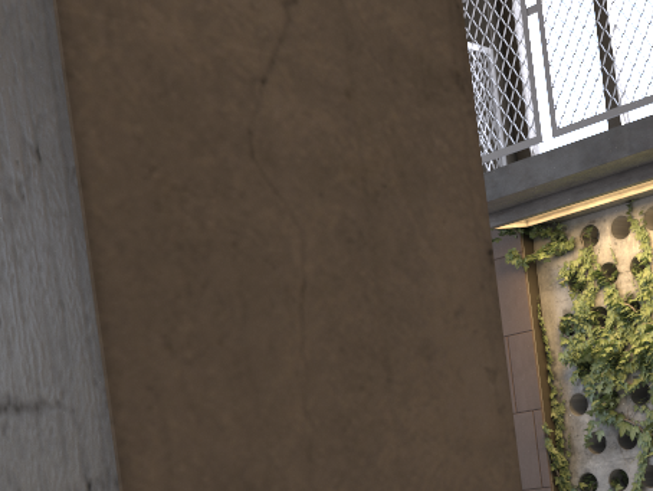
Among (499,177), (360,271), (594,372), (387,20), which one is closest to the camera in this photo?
(360,271)

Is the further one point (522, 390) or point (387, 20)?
point (522, 390)

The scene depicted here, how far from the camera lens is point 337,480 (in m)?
1.16

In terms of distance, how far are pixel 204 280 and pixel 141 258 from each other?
0.07 meters

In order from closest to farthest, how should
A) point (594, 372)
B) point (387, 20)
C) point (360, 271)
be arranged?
point (360, 271) → point (387, 20) → point (594, 372)

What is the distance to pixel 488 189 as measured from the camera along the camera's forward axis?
24.1ft

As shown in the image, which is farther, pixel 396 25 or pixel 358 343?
pixel 396 25

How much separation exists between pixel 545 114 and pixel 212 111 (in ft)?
24.2

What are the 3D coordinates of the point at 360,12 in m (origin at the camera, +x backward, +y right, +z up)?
(-1.33, 0.03, 0.22)

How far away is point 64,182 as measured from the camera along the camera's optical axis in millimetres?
1053

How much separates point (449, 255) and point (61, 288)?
17.8 inches

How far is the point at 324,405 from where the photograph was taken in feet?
3.84

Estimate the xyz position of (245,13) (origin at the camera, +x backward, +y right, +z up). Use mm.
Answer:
(-1215, -72, 200)

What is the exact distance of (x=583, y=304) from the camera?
797 centimetres

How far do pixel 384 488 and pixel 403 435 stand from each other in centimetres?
6

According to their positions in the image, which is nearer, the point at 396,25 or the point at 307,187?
the point at 307,187

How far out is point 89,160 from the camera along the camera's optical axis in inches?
41.4

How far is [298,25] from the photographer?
49.6 inches

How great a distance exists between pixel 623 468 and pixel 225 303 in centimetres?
698

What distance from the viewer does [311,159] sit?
1.23 m

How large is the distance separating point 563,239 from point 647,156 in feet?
4.86

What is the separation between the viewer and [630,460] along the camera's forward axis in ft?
25.2

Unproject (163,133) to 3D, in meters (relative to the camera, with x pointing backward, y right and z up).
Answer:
(-1.11, -0.14, 0.09)
